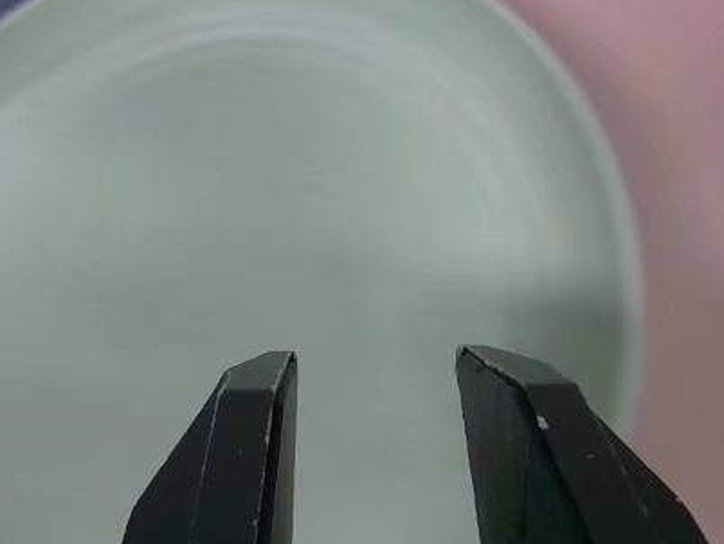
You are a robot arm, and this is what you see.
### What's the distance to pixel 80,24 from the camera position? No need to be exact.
19 centimetres.

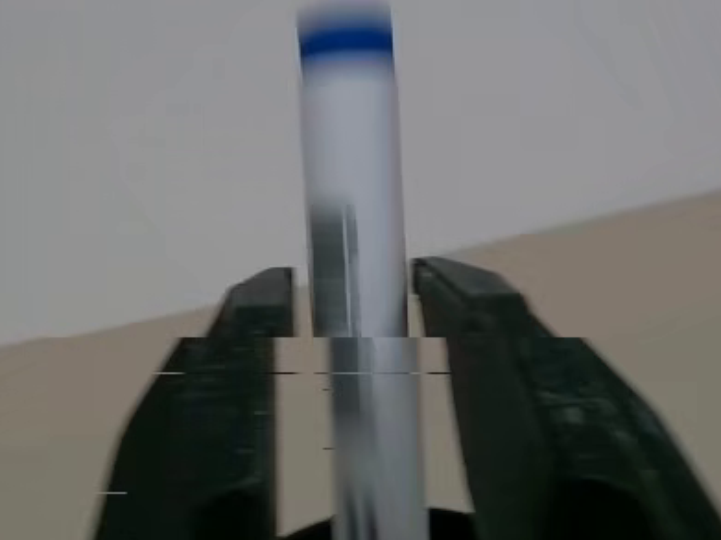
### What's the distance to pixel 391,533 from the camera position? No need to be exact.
11 centimetres.

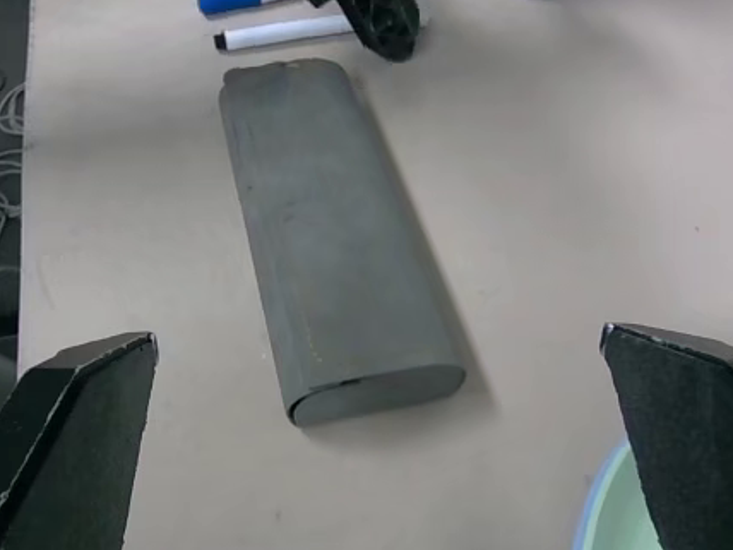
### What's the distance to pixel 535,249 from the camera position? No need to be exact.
26 centimetres.

